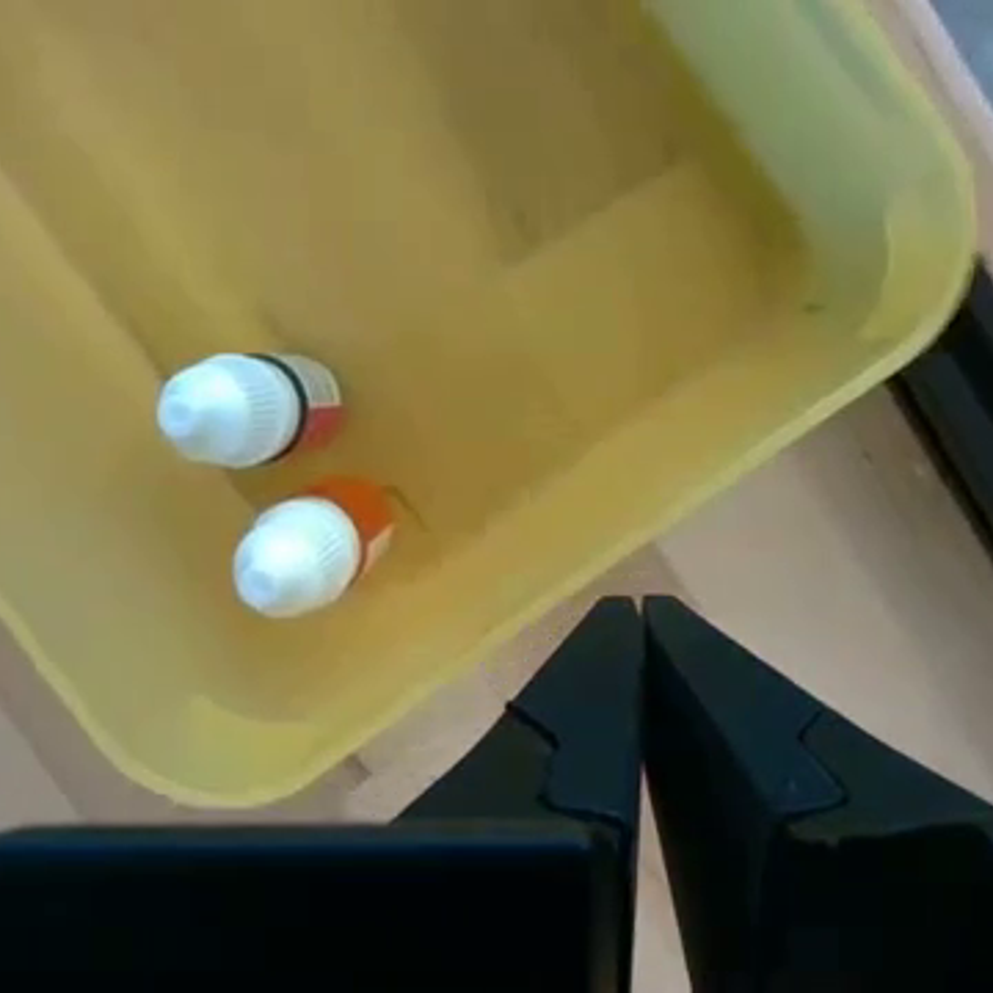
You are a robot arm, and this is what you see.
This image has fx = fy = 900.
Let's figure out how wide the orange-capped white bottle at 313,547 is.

Around 0.7 in

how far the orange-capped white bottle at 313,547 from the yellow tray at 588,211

Around 3.3 in

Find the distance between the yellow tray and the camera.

Around 6.7 in

